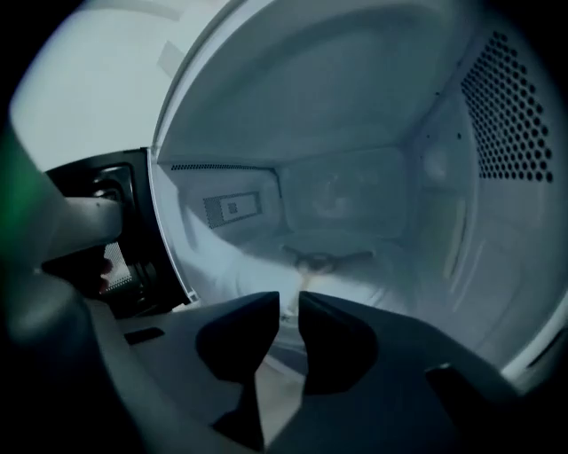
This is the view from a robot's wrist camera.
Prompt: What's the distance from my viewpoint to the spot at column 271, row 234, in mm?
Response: It's 329 mm away.

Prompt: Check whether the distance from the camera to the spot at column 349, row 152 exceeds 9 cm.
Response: Yes

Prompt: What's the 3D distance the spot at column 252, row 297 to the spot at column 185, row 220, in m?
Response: roughly 0.156 m

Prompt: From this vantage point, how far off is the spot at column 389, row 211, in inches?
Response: 8.7 in, roughly.

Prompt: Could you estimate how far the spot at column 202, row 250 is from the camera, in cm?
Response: I'd say 19.0 cm.

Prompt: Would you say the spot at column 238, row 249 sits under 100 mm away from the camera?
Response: No

